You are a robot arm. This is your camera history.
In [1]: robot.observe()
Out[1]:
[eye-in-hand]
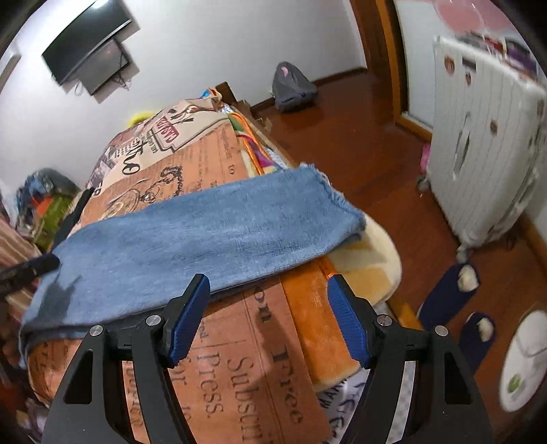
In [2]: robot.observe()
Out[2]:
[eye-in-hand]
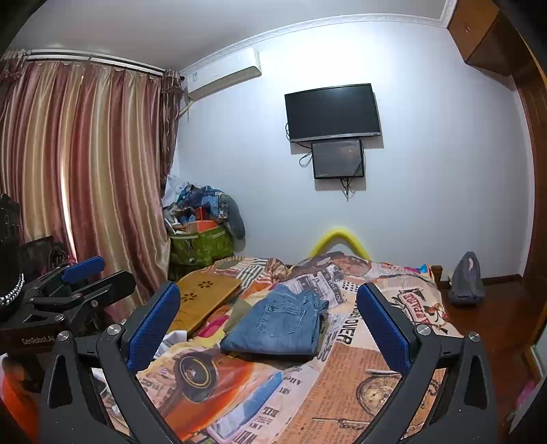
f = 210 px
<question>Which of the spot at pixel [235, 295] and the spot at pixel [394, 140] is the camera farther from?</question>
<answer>The spot at pixel [394, 140].</answer>
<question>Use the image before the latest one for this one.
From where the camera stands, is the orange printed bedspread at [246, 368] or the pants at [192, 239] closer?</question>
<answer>The orange printed bedspread.</answer>
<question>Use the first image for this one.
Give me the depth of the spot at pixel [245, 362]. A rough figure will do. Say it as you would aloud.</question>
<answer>One hundred thirty-two millimetres.</answer>
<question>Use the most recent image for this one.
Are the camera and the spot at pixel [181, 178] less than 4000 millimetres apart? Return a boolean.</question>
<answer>True</answer>
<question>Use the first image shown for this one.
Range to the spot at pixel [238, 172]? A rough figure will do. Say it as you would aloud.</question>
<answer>Two hundred eighty-two millimetres.</answer>
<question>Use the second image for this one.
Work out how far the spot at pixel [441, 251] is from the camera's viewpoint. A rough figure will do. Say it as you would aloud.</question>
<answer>One thousand three hundred one millimetres.</answer>
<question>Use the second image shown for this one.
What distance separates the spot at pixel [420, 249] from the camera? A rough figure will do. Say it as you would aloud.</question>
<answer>One thousand three hundred eighty-nine millimetres.</answer>
